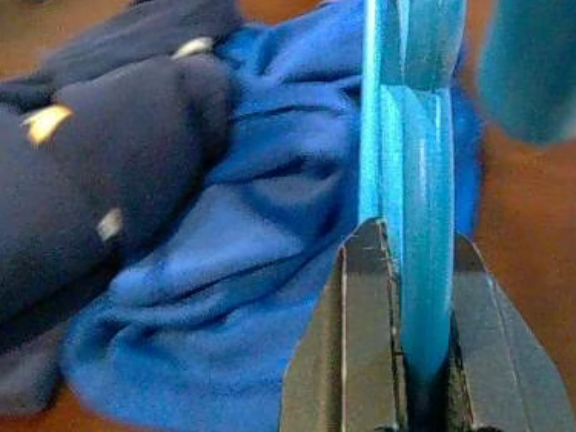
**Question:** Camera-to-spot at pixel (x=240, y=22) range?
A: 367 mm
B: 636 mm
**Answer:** A

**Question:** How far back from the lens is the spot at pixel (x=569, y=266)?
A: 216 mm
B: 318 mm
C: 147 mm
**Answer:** A

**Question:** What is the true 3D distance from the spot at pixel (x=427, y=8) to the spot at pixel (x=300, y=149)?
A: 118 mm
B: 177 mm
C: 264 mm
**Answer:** B

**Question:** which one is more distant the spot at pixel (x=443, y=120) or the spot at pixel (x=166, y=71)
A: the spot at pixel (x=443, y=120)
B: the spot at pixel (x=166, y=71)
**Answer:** B

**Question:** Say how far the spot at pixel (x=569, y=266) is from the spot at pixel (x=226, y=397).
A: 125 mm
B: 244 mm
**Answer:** A

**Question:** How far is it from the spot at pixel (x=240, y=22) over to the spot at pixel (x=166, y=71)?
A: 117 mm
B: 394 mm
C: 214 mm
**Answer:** A

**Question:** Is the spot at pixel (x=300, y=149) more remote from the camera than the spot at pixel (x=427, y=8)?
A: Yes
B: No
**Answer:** A

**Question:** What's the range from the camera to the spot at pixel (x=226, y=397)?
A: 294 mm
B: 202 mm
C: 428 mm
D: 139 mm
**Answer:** B

